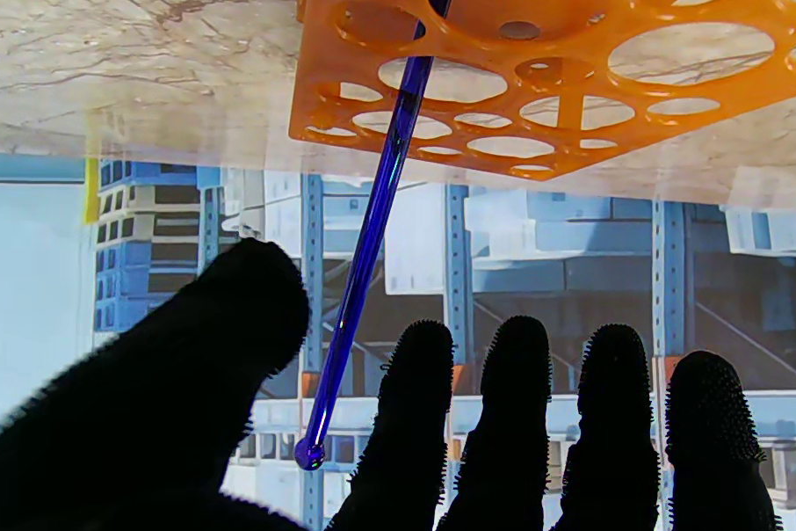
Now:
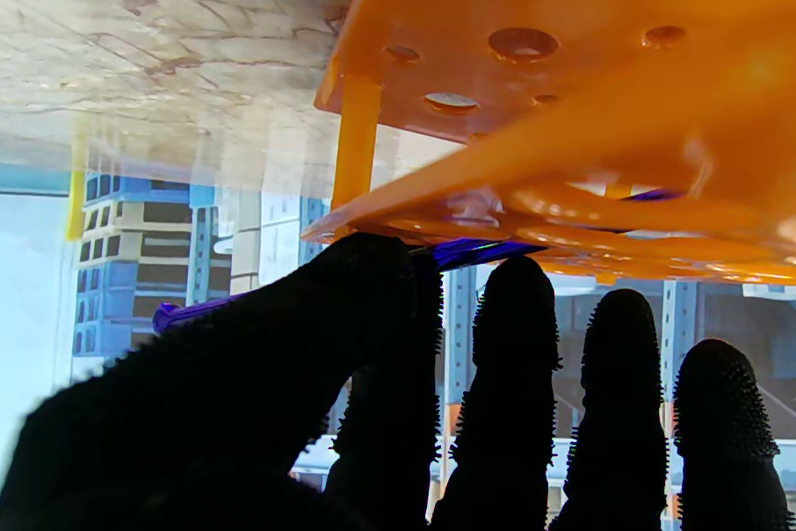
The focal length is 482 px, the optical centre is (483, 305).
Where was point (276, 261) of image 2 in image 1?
[280, 235]
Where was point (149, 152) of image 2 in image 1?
[159, 128]
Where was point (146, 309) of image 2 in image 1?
[159, 285]
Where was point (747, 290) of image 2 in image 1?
[734, 246]
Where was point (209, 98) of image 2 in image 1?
[211, 48]
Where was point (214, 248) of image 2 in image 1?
[222, 226]
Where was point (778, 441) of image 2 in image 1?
[771, 392]
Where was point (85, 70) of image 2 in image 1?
[106, 23]
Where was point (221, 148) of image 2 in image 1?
[225, 112]
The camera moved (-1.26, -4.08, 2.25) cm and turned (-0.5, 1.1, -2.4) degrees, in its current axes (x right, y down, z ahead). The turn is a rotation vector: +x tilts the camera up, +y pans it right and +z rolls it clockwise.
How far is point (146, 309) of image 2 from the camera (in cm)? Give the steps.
In image 1: (159, 285)
Lens distortion: small
Without the rotation = (159, 285) rotated by (0.5, -1.1, 2.4) degrees = (146, 267)
Disparity in y = 267 − 309 = -42 px
Pixels from centre = 267 − 305 = -38 px
Depth = (focal length × move down − pixels from centre × move ahead) / disparity = (482 × (-4.08) − (-38) × 2.25) / (-42) = (-1966.56 − (-85.5)) / (-42) = -1881.06 / (-42) = 44.8 cm
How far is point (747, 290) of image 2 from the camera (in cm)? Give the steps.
In image 1: (734, 246)
Lens distortion: small
Without the rotation = (734, 246) rotated by (0.5, -1.1, 2.4) degrees = (725, 253)
Disparity in y = 253 − 290 = -37 px
Pixels from centre = 253 − 305 = -52 px
Depth = (focal length × move down − pixels from centre × move ahead) / disparity = (482 × (-4.08) − (-52) × 2.25) / (-37) = (-1966.56 − (-117)) / (-37) = -1849.56 / (-37) = 50.0 cm
